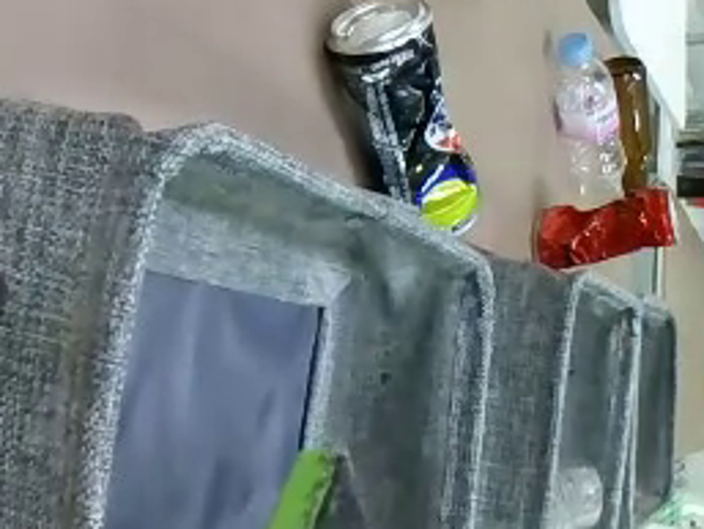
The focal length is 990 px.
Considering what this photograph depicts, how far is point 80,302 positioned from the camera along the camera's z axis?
24.1 centimetres

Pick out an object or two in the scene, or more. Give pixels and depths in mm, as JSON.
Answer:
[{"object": "Bottle basket", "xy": [28, 338], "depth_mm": 250}]

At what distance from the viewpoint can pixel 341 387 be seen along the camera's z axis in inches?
19.36

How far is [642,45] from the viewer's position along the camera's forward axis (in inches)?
53.77

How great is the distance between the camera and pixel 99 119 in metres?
0.26

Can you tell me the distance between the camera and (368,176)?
0.54 metres

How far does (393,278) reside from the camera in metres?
0.48

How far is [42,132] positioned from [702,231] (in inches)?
107.86

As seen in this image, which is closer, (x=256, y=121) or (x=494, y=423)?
(x=256, y=121)

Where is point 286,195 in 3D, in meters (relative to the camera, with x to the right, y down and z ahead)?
(-0.022, -0.023, 0.334)

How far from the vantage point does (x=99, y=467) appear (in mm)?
226

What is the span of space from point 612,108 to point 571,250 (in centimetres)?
17.3

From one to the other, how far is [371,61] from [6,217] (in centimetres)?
25.2

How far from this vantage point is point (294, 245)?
445 millimetres

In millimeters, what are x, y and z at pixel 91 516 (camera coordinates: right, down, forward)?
(-61, 59, 224)

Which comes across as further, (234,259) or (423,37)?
(423,37)

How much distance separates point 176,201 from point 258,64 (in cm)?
10.5
